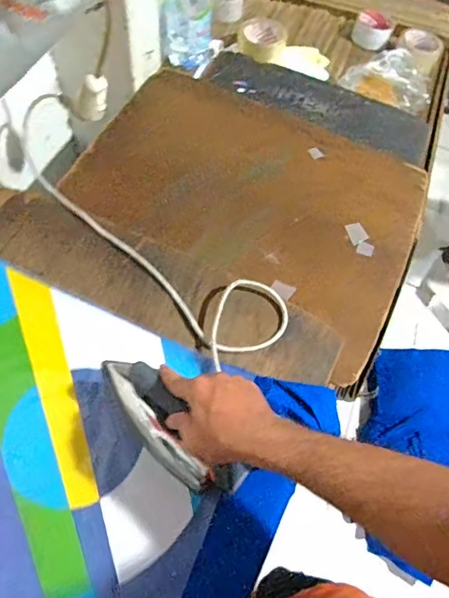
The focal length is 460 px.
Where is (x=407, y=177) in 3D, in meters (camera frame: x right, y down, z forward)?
(0.328, -0.217, 0.822)

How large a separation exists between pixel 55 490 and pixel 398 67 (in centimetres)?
93.6

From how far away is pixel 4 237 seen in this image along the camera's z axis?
71.0 cm

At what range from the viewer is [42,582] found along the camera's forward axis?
49.9cm

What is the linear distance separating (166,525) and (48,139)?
85.3cm

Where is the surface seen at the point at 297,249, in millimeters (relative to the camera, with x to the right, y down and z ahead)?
(116, -79, 735)

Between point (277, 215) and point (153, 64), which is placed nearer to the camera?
point (277, 215)

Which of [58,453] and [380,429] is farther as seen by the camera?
[380,429]

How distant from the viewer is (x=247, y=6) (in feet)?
3.58

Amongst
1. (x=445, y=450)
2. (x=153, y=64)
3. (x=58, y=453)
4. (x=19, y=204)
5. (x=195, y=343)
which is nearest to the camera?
(x=58, y=453)

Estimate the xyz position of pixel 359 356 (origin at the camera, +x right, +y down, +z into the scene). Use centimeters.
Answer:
(19.1, 8.1, 64.8)

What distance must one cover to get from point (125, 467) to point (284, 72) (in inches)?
31.68

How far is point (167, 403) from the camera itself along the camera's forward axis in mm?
504

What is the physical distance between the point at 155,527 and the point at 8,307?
36.3 centimetres

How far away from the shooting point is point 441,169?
2022 millimetres

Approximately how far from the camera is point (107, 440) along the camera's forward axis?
0.58m

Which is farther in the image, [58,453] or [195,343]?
[195,343]

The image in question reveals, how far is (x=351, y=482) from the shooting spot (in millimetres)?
370

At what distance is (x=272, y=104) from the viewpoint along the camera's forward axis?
0.90 meters

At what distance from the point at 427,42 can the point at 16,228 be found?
0.91 m

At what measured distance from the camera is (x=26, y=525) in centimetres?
52.4

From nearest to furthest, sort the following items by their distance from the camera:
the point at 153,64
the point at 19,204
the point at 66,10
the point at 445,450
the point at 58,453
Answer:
the point at 66,10
the point at 58,453
the point at 19,204
the point at 153,64
the point at 445,450

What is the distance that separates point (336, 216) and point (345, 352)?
24.9cm
